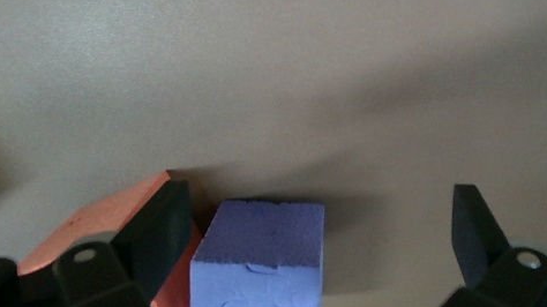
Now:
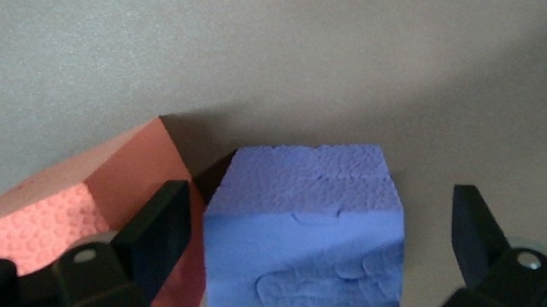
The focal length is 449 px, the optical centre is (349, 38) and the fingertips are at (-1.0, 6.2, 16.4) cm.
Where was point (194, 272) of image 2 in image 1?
[181, 305]
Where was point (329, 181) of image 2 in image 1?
[278, 237]
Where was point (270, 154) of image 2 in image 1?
[243, 208]
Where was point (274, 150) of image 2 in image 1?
[246, 205]
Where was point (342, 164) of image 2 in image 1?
[291, 222]
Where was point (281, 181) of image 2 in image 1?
[245, 234]
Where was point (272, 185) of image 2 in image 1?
[239, 237]
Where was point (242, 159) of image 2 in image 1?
[223, 212]
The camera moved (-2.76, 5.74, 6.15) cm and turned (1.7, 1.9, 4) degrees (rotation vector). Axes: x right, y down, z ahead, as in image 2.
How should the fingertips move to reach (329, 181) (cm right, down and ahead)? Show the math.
Same point in image 1: (278, 237)
Lens distortion: small
With the camera's turn undone = (278, 237) rotated by (-1.7, -1.9, -4) degrees = (276, 259)
Disparity in y = 259 - 181 = 78 px
Pixels from centre = 259 - 38 = 221 px
Depth = (focal length × move down - pixels from centre × move ahead) / disparity = (449 × 5.74 - 221 × 6.15) / 78 = (2577.26 - 1359.15) / 78 = 1218.11 / 78 = 15.6 cm
Right of the camera = (x - centre x) × depth / focal length = (329 - 349) × 15.6 / 449 = -0.7 cm
Down from the camera = (y - centre y) × depth / focal length = (181 - 38) × 15.6 / 449 = 5.0 cm
Offset = (right, down, depth) - fingertips = (-0.7, 5.0, 15.6) - (-1.0, 6.2, 16.4) = (0.3, -1.2, -0.8) cm
Would closing now pinch that exact spot? maybe
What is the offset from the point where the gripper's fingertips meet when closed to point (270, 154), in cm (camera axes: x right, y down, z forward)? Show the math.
Same point in image 1: (243, 208)
Lens distortion: small
With the camera's turn undone = (243, 208) rotated by (-1.7, -1.9, -4) degrees = (239, 233)
Disparity in y = 233 - 154 = 79 px
Pixels from centre = 233 - 38 = 195 px
Depth = (focal length × move down - pixels from centre × move ahead) / disparity = (449 × 5.74 - 195 × 6.15) / 79 = (2577.26 - 1199.25) / 79 = 1378.01 / 79 = 17.4 cm
Right of the camera = (x - centre x) × depth / focal length = (270 - 349) × 17.4 / 449 = -3.1 cm
Down from the camera = (y - centre y) × depth / focal length = (154 - 38) × 17.4 / 449 = 4.5 cm
Offset = (right, down, depth) - fingertips = (-3.1, 4.5, 17.4) - (-1.0, 6.2, 16.4) = (-2.1, -1.7, 1.0) cm
Would closing now pinch that exact spot? maybe
